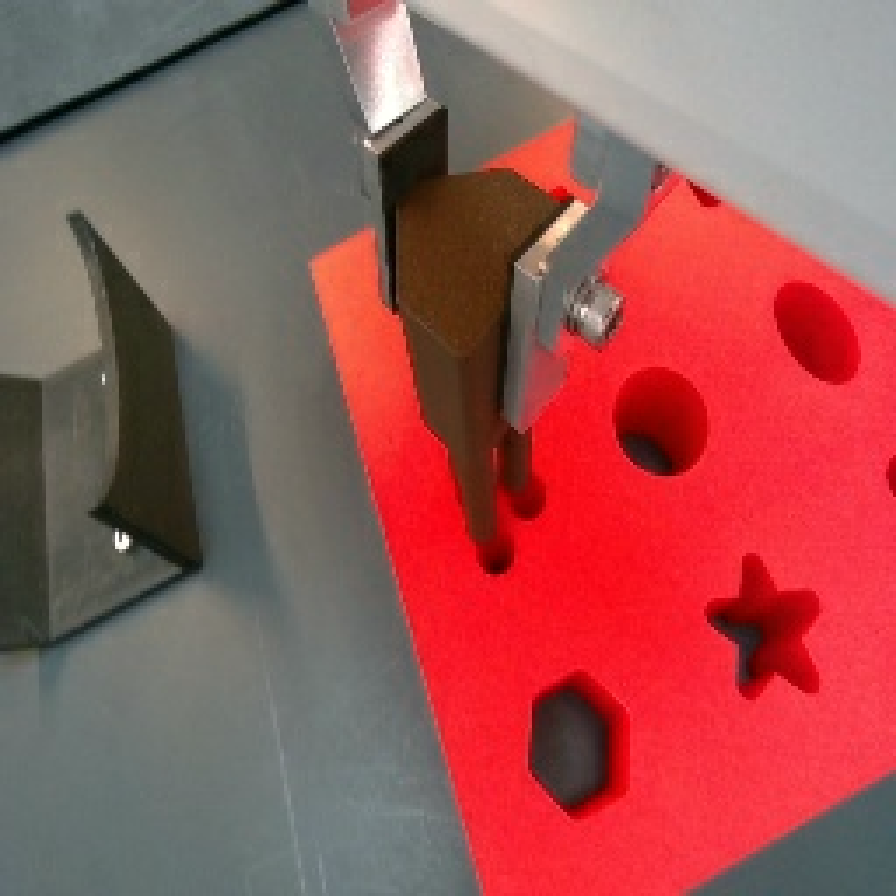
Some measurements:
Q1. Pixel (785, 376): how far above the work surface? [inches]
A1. 1.9in.

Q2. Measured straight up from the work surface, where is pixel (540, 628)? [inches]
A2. 2.0in.

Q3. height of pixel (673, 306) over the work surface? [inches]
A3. 1.9in.

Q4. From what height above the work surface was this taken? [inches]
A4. 9.8in.

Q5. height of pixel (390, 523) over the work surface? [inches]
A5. 2.0in.

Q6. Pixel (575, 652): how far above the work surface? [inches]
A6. 2.0in.

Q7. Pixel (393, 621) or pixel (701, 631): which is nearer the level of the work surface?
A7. Pixel (393, 621).

